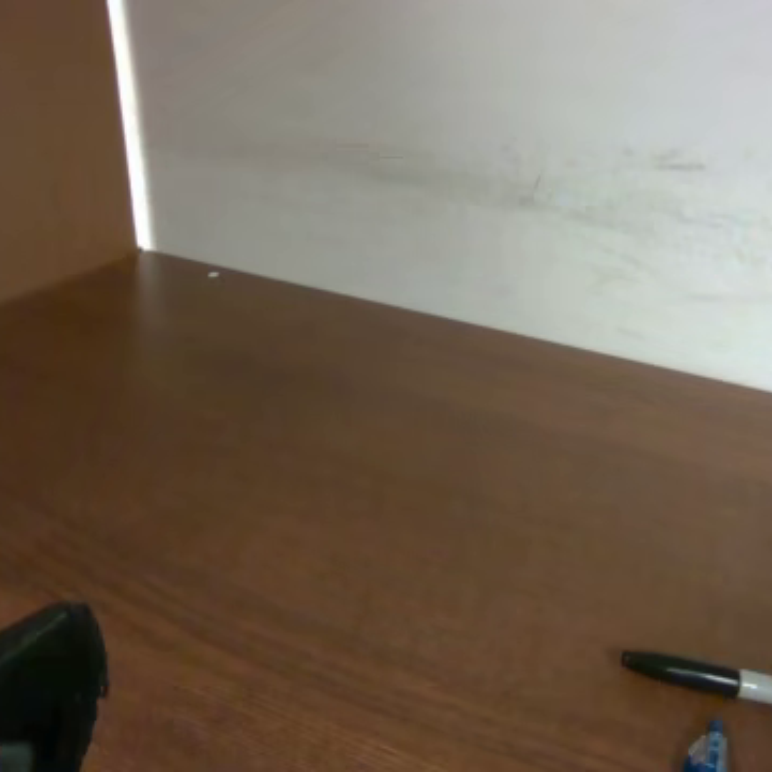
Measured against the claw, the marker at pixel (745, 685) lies right.
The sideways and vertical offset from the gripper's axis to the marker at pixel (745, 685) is 0.131 m right and 0.181 m down.
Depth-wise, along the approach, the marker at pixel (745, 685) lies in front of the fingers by 0.147 m.
